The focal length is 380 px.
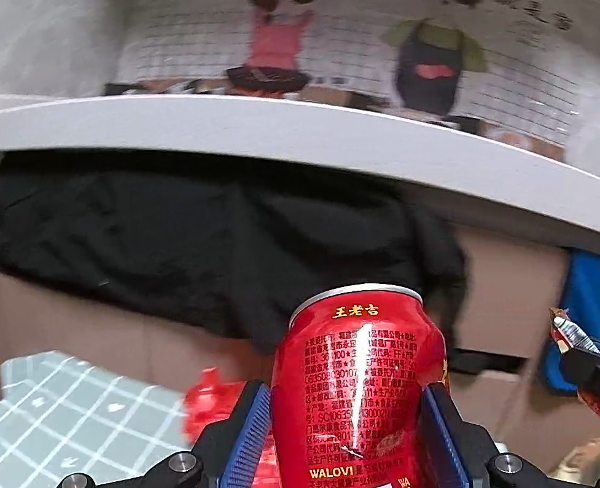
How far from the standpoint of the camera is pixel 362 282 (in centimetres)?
35.2

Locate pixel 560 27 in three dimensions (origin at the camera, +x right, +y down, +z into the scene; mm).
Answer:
(664, -618, 712)

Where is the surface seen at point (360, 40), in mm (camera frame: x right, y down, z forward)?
(134, -508, 829)

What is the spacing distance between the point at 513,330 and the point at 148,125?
428mm

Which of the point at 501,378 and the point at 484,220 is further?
the point at 501,378

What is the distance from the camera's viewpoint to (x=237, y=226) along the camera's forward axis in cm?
35.1

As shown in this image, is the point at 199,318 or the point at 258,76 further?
the point at 258,76

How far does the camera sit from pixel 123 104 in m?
0.335

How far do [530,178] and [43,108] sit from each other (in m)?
0.522

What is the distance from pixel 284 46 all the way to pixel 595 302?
86.2 cm

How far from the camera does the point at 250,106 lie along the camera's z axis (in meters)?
0.318

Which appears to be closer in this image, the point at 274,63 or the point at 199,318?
the point at 199,318

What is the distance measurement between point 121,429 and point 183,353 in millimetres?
118

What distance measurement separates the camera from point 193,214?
36.0 cm

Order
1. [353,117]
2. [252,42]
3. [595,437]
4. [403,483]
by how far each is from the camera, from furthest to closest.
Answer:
1. [252,42]
2. [595,437]
3. [353,117]
4. [403,483]

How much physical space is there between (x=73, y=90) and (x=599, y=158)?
1388 mm

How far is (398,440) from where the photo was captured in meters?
0.091

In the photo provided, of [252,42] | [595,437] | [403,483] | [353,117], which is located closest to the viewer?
[403,483]

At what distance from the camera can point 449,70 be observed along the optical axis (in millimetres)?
808

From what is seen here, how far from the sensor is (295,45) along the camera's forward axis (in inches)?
33.74

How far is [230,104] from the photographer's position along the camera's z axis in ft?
1.051

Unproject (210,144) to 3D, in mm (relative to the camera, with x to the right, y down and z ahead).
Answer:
(-83, -92, 332)

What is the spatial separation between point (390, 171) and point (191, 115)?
18.8 centimetres
